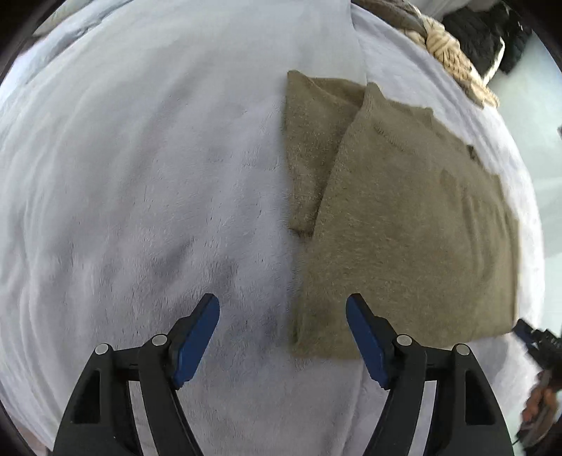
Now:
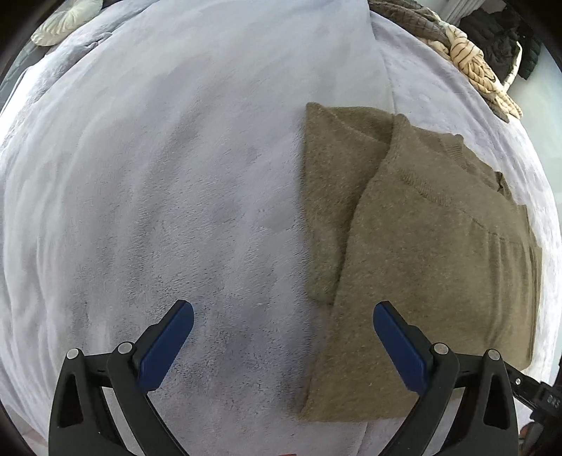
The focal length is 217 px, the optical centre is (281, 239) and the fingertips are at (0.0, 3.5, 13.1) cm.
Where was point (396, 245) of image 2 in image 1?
[371, 181]
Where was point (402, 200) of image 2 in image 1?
[374, 146]
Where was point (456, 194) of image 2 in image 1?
[425, 148]
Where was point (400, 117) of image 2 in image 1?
[372, 84]
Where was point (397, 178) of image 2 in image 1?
[369, 127]
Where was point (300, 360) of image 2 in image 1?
[287, 294]
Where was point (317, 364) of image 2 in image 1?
[302, 300]
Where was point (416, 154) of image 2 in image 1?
[386, 112]
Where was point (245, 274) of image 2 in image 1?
[232, 205]
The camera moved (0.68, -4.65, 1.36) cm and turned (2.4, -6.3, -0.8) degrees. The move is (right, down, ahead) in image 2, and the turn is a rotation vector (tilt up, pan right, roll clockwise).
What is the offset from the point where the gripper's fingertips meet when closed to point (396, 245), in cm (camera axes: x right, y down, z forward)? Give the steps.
Same point in image 1: (371, 181)
Lens distortion: too large to triangulate
Depth by eye ~ 16.3 cm
Right of the camera ~ 9.6 cm
Down from the camera ~ 0.5 cm
From the fingertips = (right, down, depth) - fingertips = (9.6, 0.5, 16.3) - (0.0, 3.5, 13.1) = (9.6, -3.0, 3.2) cm
Between the fingers? no
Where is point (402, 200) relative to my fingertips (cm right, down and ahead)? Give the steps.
Same point in image 1: (374, 146)
Lens distortion: too large to triangulate
Depth by eye ~ 17.4 cm
Right of the camera ~ 10.9 cm
Down from the camera ~ -3.5 cm
From the fingertips = (right, down, depth) - fingertips = (10.9, -3.5, 17.4) - (0.0, 3.5, 13.1) = (10.9, -7.0, 4.3) cm
Between the fingers? no
